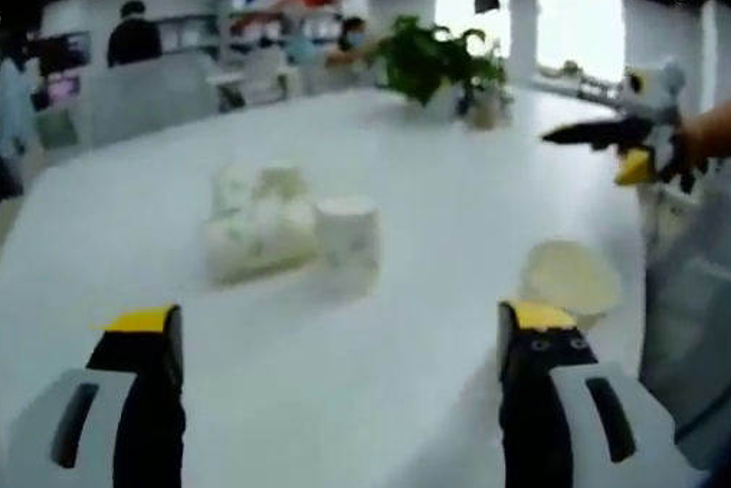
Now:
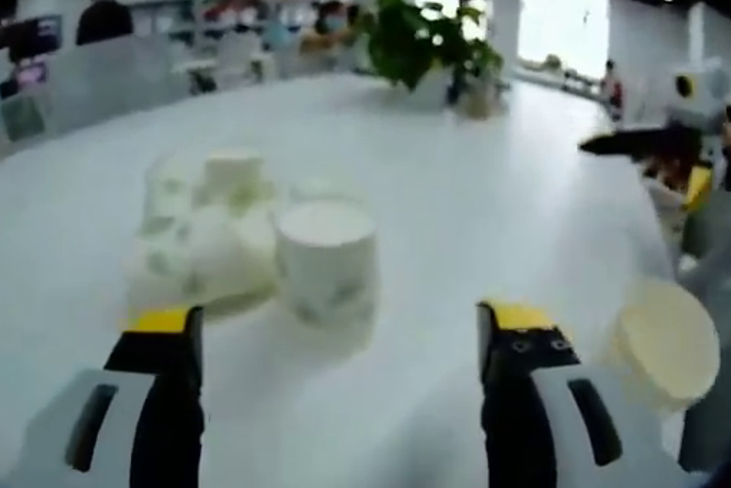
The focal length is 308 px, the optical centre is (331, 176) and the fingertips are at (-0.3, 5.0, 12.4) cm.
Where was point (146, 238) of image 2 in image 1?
[218, 221]
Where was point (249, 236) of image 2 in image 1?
[294, 217]
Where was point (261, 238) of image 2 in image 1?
[302, 217]
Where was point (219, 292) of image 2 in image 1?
[272, 257]
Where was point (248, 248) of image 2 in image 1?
[293, 227]
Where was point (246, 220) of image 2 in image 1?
[291, 206]
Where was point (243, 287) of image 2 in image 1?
[289, 253]
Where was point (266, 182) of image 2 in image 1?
[302, 182]
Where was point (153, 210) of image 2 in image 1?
[222, 202]
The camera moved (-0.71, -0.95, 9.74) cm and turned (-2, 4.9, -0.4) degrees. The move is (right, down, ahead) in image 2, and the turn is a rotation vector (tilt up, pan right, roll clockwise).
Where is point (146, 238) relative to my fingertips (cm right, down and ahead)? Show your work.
Match in image 1: (218, 221)
Lens distortion: too large to triangulate
Estimated depth ≈ 18.7 cm
Right of the camera ≈ -13.2 cm
Down from the camera ≈ 4.4 cm
Offset = (right, down, depth) - fingertips = (-13.2, 4.4, 18.7) - (-0.3, 5.0, 12.4) = (-12.9, -0.6, 6.3) cm
If I closed now, would that point be between the fingertips? no
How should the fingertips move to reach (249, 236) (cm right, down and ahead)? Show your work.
Match in image 1: (294, 217)
Lens distortion: too large to triangulate
Estimated depth ≈ 18.7 cm
Right of the camera ≈ -5.2 cm
Down from the camera ≈ 3.8 cm
Offset = (right, down, depth) - fingertips = (-5.2, 3.8, 18.7) - (-0.3, 5.0, 12.4) = (-4.9, -1.2, 6.3) cm
If I closed now, would that point be between the fingertips? no
